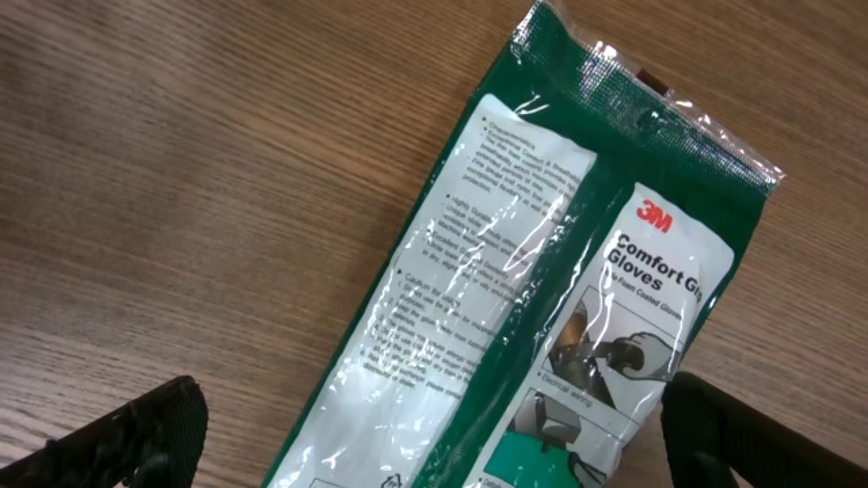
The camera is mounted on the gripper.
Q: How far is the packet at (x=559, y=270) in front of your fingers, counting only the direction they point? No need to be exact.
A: The axial distance from the jaws to the packet at (x=559, y=270) is 3 inches.
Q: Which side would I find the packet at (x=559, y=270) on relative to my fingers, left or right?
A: To line up with the packet at (x=559, y=270), the gripper must shift right.
